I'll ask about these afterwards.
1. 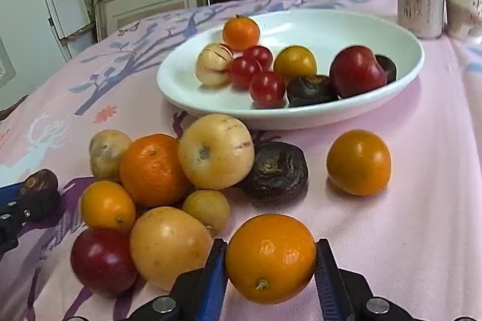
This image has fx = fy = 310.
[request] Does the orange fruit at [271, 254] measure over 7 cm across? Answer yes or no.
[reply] No
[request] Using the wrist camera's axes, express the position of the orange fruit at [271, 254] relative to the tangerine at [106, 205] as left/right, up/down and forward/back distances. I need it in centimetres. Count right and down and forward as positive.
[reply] (+9.9, +0.8, -5.9)
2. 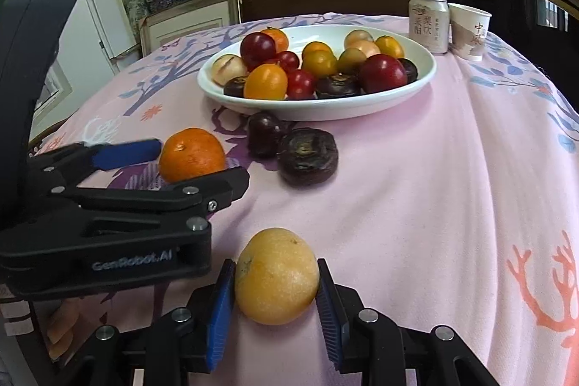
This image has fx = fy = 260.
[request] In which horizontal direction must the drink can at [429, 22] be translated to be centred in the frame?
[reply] left
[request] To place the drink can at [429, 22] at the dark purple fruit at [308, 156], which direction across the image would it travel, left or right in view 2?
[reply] left
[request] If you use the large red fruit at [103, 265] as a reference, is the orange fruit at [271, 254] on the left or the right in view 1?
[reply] right
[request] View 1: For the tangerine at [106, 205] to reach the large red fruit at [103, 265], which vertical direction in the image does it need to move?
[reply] down
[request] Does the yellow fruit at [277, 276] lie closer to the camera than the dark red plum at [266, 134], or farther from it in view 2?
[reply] closer
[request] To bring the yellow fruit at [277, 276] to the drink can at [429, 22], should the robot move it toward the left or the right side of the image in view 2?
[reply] right
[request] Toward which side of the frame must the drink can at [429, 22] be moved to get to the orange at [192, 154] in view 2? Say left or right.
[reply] left
